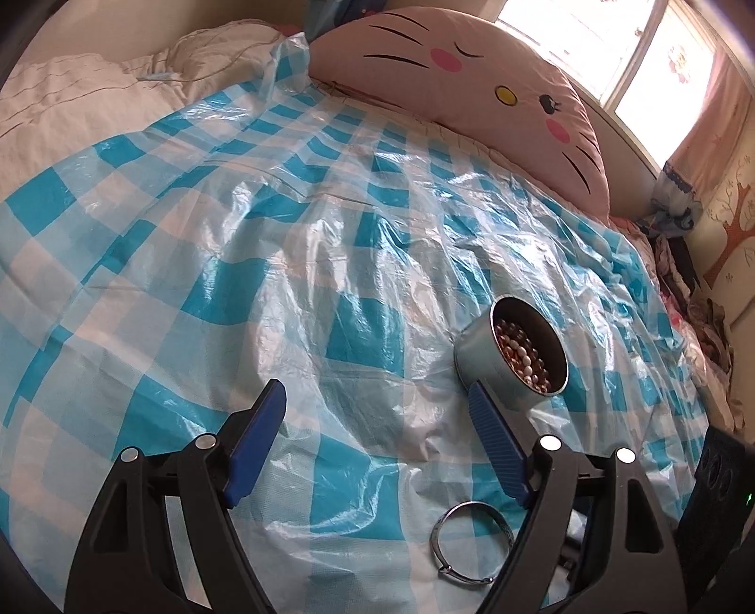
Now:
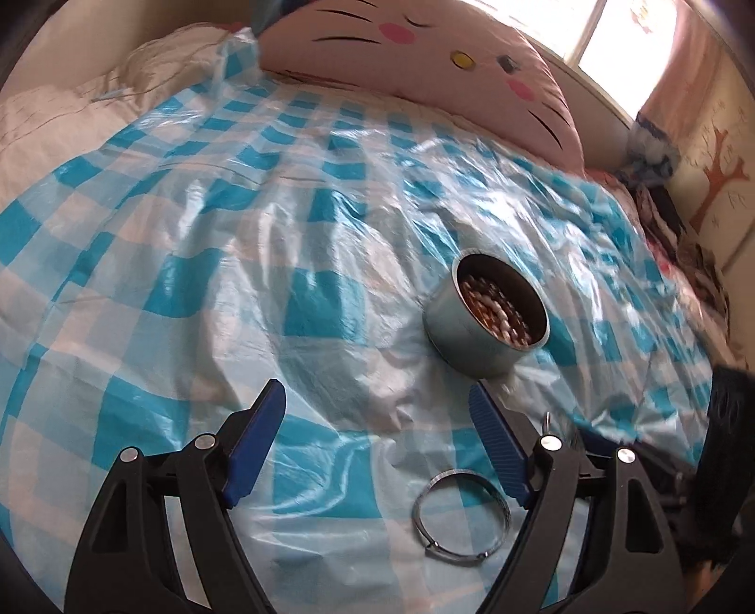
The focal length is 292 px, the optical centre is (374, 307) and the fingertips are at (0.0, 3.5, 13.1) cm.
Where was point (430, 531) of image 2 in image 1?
[445, 554]
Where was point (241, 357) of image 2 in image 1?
[284, 375]
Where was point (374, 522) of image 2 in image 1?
[398, 544]
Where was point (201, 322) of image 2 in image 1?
[246, 334]
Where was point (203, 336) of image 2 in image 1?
[247, 349]
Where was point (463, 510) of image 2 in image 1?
[474, 539]
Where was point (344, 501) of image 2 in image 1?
[374, 523]
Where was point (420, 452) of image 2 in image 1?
[443, 482]
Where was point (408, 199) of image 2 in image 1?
[447, 233]
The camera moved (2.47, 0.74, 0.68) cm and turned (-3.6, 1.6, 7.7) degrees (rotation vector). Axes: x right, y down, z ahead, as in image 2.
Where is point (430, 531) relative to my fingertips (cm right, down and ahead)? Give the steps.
Same point in image 1: (445, 554)
Lens distortion: too large to triangulate
Depth by eye ≈ 12.2 cm
Right of the camera ≈ 3.0 cm
Down from the camera ≈ 12.2 cm
From the fingertips = (right, down, depth) − fingertips = (3.0, 12.2, 12.2) − (0.0, 3.5, 13.1) = (3.0, 8.7, -0.9) cm
Between the fingers? no
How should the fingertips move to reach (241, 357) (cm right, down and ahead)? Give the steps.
Same point in image 1: (284, 375)
Lens distortion: too large to triangulate
Depth by eye ≈ 14.7 cm
Right of the camera ≈ -7.4 cm
Down from the camera ≈ 2.8 cm
From the fingertips = (right, down, depth) − fingertips = (-7.4, 2.8, 14.7) − (0.0, 3.5, 13.1) = (-7.4, -0.7, 1.6) cm
Between the fingers? no
